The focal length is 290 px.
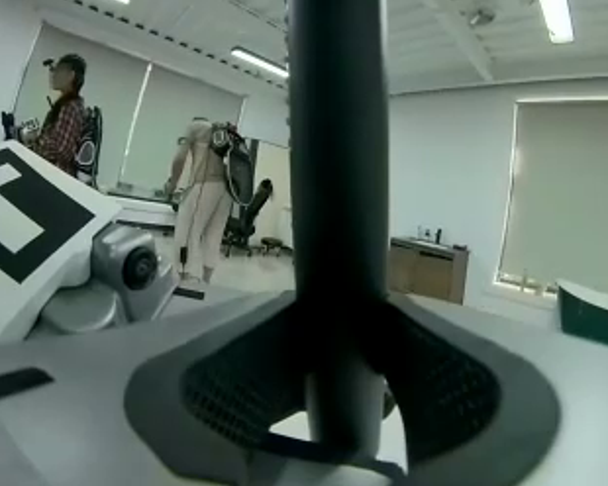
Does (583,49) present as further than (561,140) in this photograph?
No

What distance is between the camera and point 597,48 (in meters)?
1.626

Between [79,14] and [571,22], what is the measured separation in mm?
5925

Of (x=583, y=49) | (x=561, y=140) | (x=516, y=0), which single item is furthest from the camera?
(x=561, y=140)

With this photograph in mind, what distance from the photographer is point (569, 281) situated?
2.615 meters

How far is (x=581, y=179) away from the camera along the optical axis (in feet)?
7.812

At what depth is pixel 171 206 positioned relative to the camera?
4.913 meters

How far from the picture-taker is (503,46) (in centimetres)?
218.1

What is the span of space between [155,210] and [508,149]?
5300 millimetres

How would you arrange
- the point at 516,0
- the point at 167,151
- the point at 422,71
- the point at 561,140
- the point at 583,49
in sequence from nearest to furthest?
the point at 516,0 < the point at 583,49 < the point at 561,140 < the point at 422,71 < the point at 167,151

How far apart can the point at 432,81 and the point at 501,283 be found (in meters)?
2.723

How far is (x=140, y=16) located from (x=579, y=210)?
619.3 cm

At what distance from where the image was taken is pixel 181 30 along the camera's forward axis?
341.4 centimetres

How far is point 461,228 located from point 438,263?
69.3 centimetres

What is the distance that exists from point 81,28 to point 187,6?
1.969 meters

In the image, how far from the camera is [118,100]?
4.026 meters

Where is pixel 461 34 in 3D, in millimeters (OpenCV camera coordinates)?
(1467, -1848, 1996)

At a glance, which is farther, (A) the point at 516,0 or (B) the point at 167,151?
(B) the point at 167,151

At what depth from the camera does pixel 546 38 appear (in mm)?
1803

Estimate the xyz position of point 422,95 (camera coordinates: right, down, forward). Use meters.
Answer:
(1.698, -2.039, 3.590)

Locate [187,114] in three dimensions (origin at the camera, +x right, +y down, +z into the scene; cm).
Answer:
(-209.9, -210.9, 466.3)

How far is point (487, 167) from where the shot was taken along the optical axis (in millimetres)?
3108

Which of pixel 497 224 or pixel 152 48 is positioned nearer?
pixel 497 224
